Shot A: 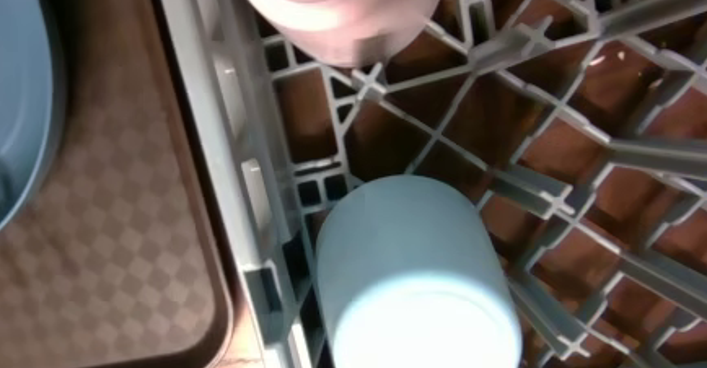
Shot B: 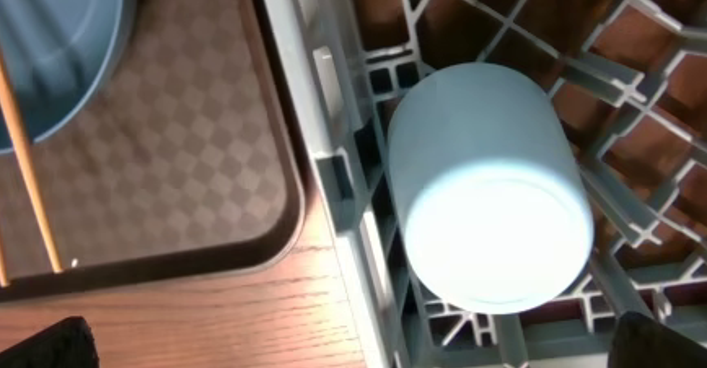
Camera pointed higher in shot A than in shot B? yes
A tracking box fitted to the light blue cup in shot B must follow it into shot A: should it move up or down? down
